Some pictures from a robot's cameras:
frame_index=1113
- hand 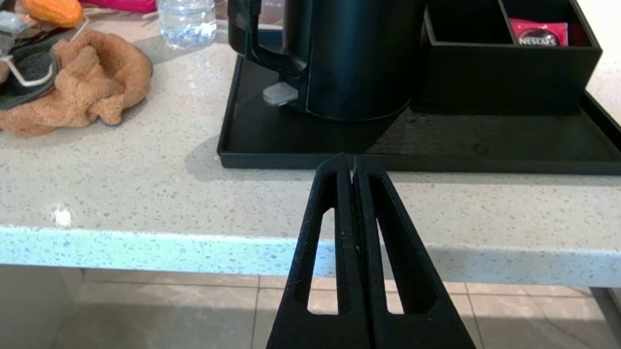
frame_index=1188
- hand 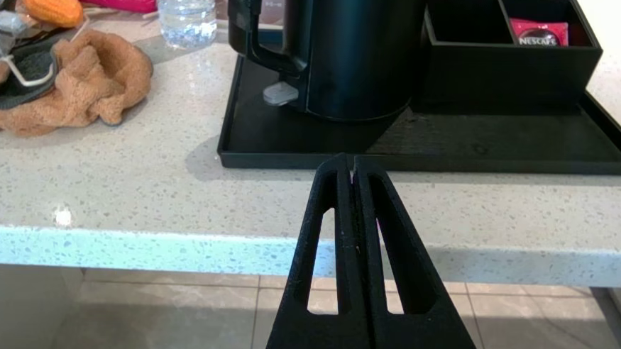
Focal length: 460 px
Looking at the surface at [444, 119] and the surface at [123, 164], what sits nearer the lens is the surface at [123, 164].
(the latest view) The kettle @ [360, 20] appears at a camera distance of 38.9 centimeters.
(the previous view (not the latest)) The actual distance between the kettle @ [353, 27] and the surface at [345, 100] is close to 6.9 centimeters.
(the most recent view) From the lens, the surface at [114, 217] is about 34.8 centimeters away.
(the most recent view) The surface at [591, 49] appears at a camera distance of 44.6 centimeters.
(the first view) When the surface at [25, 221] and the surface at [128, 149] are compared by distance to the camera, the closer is the surface at [25, 221].
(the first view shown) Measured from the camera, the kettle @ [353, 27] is 39.2 centimeters away.
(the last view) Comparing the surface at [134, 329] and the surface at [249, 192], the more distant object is the surface at [134, 329].
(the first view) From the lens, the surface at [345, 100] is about 43.4 centimeters away.
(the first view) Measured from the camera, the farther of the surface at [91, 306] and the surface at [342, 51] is the surface at [91, 306].
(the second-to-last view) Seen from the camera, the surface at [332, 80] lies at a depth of 42.3 centimeters.
